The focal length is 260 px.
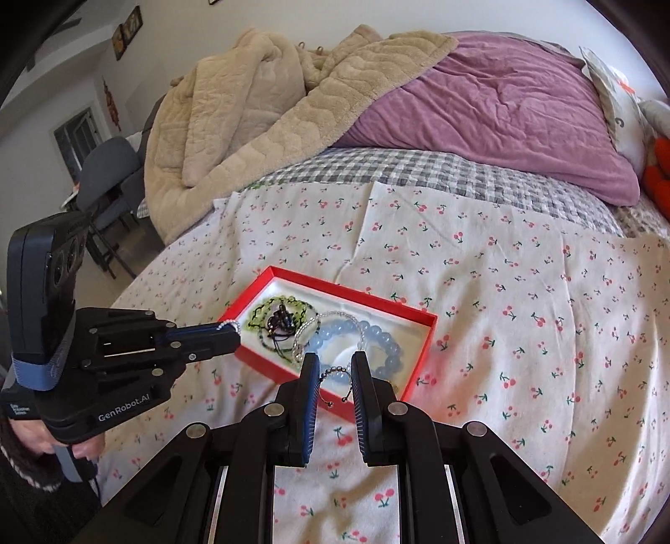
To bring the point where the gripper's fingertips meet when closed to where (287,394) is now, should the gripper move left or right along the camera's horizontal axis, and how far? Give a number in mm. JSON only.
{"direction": "left", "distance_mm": 19}

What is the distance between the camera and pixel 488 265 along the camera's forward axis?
258 millimetres

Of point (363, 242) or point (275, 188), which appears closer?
point (363, 242)

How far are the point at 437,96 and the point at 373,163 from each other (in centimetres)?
26.8

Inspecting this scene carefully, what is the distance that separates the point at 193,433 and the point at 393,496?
15.6 cm

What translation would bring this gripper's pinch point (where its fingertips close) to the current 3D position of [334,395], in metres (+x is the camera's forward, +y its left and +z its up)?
(0.030, 0.002, -0.030)

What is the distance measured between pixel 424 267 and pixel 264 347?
194 mm

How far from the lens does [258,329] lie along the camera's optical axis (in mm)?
234

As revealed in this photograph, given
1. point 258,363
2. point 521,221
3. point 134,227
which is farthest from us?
point 134,227

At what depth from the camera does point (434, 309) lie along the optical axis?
249mm

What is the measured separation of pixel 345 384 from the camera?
7.27 inches

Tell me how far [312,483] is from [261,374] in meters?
0.119

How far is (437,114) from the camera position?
0.436 m

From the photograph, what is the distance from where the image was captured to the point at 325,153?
537 mm

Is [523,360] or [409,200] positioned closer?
[523,360]

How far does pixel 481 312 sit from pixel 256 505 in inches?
9.52

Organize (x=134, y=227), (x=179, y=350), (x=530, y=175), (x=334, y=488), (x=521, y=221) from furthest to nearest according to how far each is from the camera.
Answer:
(x=134, y=227) → (x=530, y=175) → (x=521, y=221) → (x=334, y=488) → (x=179, y=350)

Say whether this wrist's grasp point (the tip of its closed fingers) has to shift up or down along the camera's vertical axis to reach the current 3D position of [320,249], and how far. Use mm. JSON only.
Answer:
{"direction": "up", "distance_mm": 96}

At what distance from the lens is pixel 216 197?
52.5 cm

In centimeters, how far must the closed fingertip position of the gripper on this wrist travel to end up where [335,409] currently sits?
7.6

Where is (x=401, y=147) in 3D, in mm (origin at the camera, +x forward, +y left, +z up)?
(496, -146, 327)

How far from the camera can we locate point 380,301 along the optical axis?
21.3 cm

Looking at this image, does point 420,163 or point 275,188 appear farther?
point 275,188

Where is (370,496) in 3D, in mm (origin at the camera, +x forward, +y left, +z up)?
(143, -25, -147)

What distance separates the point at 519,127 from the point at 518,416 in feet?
1.806

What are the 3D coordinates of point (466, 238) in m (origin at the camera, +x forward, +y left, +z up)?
(0.294, -0.167, 0.071)

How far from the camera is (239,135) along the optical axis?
64.0 cm
